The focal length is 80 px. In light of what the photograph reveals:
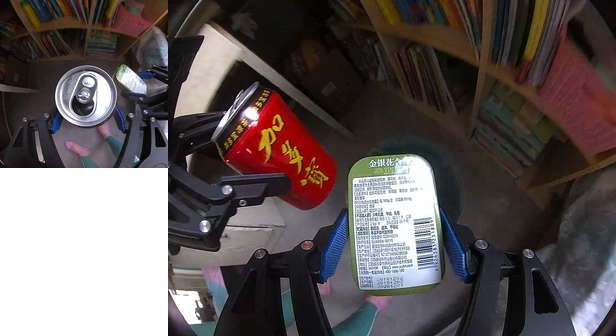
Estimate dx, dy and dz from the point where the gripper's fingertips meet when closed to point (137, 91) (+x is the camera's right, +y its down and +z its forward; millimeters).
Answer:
(104, -13, 6)

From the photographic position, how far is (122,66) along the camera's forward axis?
0.155m

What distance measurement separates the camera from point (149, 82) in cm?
36.4

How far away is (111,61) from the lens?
0.669 meters

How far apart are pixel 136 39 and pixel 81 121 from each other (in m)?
0.503

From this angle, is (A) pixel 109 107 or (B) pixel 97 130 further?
(B) pixel 97 130

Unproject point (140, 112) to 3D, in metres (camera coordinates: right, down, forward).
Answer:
(0.395, 0.208, 0.431)

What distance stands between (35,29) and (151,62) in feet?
2.151

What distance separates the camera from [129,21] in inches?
8.25

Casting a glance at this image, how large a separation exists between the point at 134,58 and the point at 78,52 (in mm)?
481

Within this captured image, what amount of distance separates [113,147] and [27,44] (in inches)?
32.79

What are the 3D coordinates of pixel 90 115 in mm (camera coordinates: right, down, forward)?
(6, 33, 79)

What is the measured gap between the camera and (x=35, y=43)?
398 mm

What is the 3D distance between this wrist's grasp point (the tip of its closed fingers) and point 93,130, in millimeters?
583

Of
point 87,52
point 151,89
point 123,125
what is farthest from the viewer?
point 87,52

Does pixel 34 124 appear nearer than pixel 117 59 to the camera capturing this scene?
Yes

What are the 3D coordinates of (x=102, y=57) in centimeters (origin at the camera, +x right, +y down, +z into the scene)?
(14.7, -22.0, 62.0)

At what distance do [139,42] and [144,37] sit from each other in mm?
54

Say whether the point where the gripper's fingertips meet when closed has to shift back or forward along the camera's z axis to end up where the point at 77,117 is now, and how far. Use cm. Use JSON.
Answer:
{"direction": "back", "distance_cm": 5.1}

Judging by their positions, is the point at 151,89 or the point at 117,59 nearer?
the point at 151,89

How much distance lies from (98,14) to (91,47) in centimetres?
27.1

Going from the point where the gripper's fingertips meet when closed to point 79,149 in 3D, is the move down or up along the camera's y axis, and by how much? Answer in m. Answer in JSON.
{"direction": "down", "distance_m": 0.507}

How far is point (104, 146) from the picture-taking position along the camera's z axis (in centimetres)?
56.2

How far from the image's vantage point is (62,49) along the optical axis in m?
0.552

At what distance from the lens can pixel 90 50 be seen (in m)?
0.533

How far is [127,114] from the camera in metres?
0.074

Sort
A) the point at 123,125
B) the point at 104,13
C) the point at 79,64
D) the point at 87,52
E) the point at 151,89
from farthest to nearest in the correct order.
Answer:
the point at 79,64 → the point at 87,52 → the point at 151,89 → the point at 104,13 → the point at 123,125
